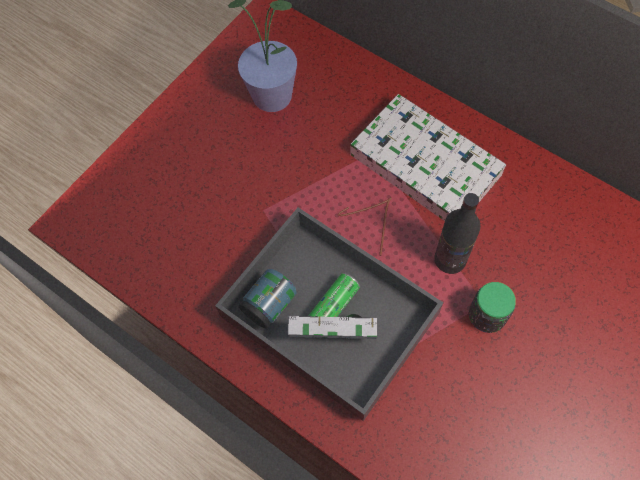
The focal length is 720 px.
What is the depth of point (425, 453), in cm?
150.4
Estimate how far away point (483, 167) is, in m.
1.72
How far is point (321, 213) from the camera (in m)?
1.74
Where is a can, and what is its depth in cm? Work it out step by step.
Pixel: (336, 297)
Opposite edges: (322, 316), (352, 278)
Size in the image = √((352 − 322)² + (316 − 278)²) = 48 px
True size ≈ 11.2 cm
Distance = focal length × true size / size in the image = 720 × 11.2 / 48 = 168.0 cm
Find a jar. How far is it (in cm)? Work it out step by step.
Pixel: (492, 307)
Opposite edges: (474, 298), (510, 316)
Size in the image = √((510 − 474)² + (316 − 298)²) = 40 px
True size ≈ 8.5 cm
Distance = focal length × true size / size in the image = 720 × 8.5 / 40 = 153.0 cm
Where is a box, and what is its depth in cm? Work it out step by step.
Pixel: (425, 157)
Opposite edges: (373, 121), (482, 197)
Size in the image = √((482 − 373)² + (197 − 121)²) = 133 px
True size ≈ 33.1 cm
Distance = focal length × true size / size in the image = 720 × 33.1 / 133 = 179.2 cm
